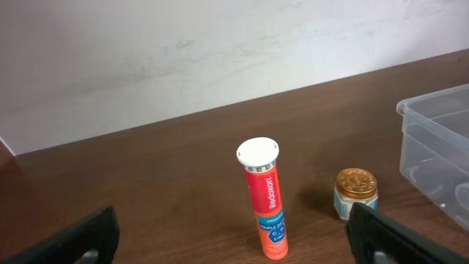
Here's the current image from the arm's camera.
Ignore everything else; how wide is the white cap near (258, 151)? Approx. 3.2 centimetres.
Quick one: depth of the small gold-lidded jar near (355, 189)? Approx. 24.0 centimetres.
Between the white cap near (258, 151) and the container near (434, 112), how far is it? Approx. 25.2 centimetres.
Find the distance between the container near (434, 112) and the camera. Approx. 28.8 centimetres.
